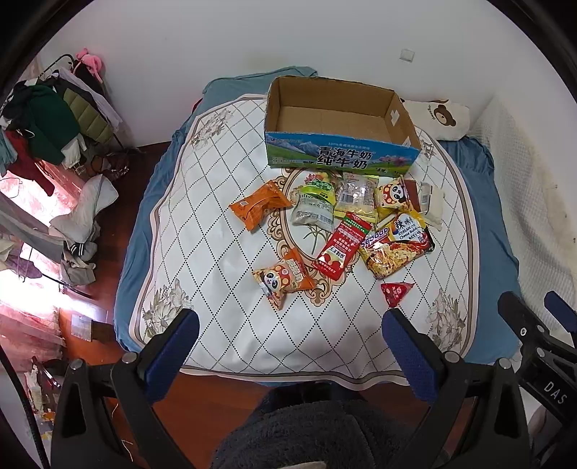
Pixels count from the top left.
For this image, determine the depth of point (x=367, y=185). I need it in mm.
456 millimeters
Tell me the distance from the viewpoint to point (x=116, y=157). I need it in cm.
150 centimeters
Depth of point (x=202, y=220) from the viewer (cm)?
43 centimeters
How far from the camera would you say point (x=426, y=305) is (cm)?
39 centimeters
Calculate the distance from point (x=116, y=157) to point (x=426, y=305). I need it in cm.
241 centimeters
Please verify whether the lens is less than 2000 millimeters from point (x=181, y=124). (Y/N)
Y
